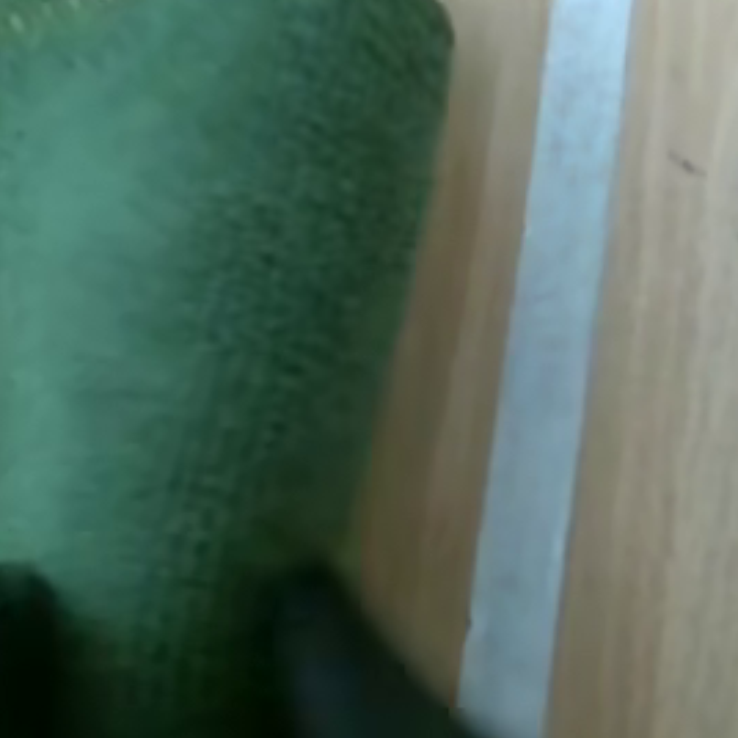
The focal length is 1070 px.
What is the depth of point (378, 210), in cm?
12.0
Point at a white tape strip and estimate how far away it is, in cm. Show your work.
Pixel: (521, 560)
Edge pixels: (528, 196), (610, 206)
Apparent span = √((610 - 528)² + (206 - 196)²) = 83 px
Actual span ≈ 1.2 cm
Depth = focal length × actual span / apparent span = 1070 × 1.2 / 83 = 15.5 cm
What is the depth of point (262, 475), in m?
0.114
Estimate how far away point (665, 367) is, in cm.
14.7
